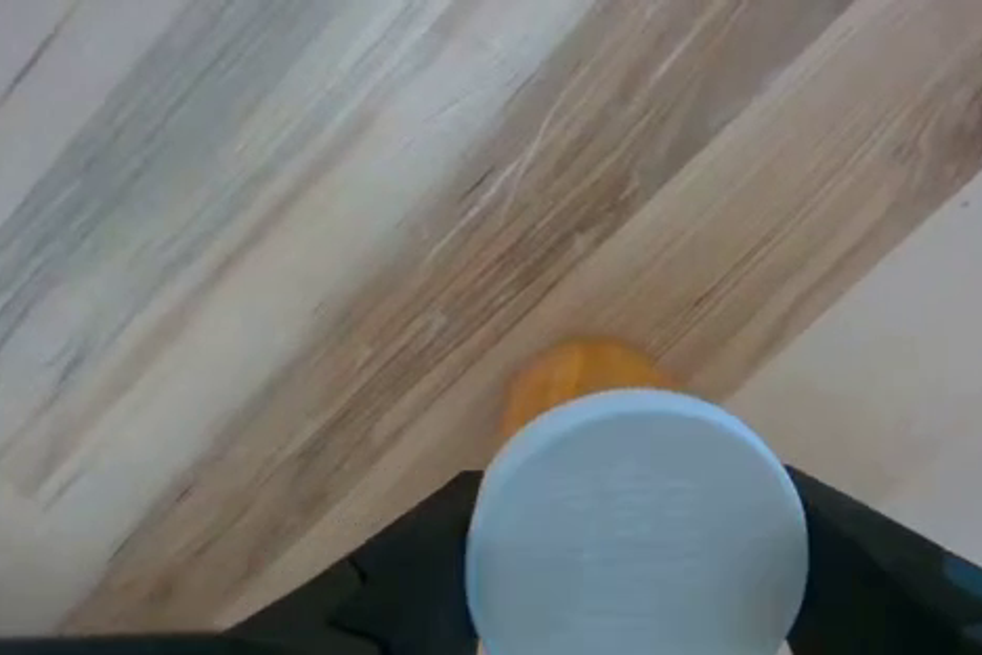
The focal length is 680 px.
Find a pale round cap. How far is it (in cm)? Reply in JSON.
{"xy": [636, 548], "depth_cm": 8.3}
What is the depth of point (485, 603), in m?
0.08
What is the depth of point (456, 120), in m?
0.13
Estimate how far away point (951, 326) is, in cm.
14.7
